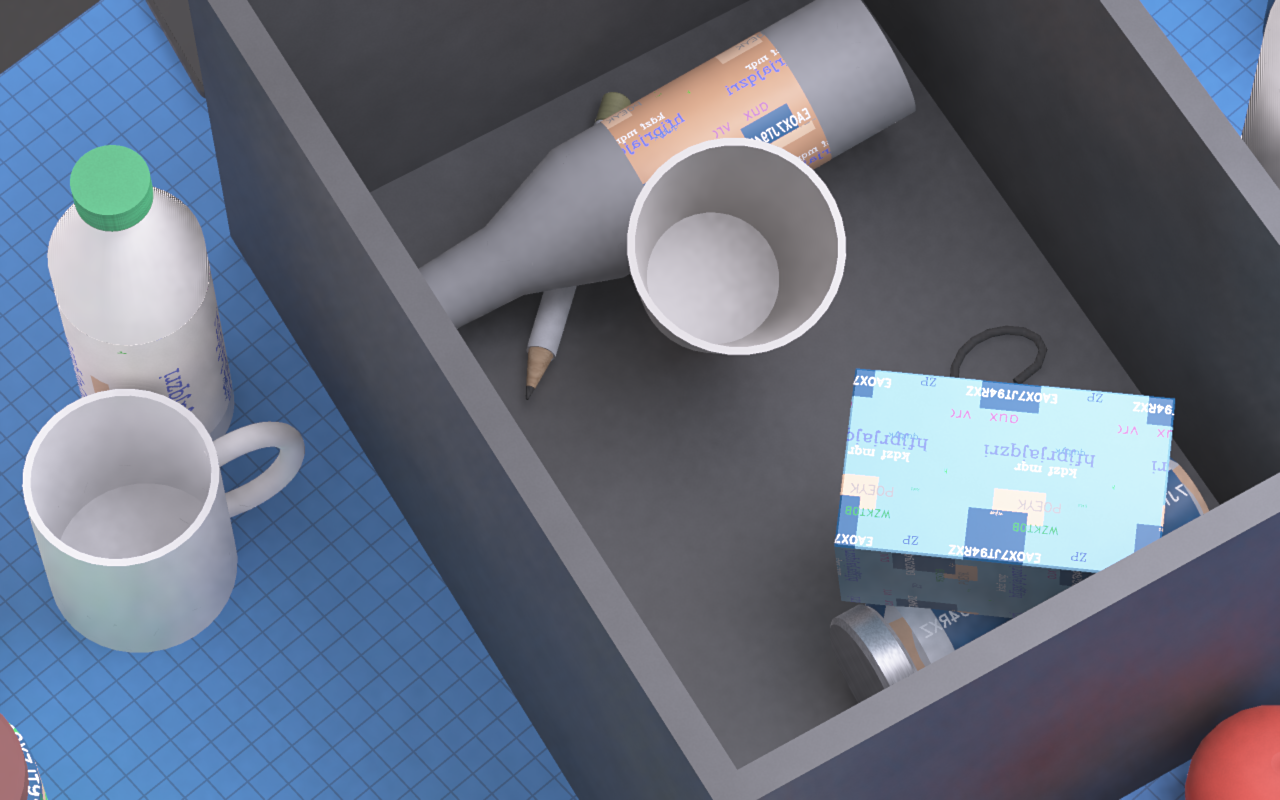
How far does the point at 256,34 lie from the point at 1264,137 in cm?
37.8

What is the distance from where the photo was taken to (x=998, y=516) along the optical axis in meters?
1.706

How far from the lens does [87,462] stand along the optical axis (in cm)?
183.1

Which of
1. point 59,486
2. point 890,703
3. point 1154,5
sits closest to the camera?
point 890,703

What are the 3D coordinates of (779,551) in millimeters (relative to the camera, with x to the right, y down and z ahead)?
(56, 61, 1849)

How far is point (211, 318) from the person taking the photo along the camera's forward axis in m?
1.798

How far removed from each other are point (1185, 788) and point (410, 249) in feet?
1.306

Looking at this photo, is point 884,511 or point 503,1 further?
point 503,1

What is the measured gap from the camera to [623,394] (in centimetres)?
188.1

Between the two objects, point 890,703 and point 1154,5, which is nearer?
point 890,703

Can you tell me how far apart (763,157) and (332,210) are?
0.192 metres

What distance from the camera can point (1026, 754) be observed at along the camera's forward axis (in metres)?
1.691

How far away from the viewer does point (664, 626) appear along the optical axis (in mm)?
1835

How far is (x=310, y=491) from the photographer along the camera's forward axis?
1865 mm

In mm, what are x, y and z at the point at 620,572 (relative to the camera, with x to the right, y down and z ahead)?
(-8, 69, 1845)

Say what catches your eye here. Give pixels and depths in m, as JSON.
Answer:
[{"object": "box", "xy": [993, 490], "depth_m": 1.710}]

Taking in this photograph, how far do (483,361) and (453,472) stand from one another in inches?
6.98

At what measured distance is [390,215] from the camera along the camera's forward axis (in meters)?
1.919
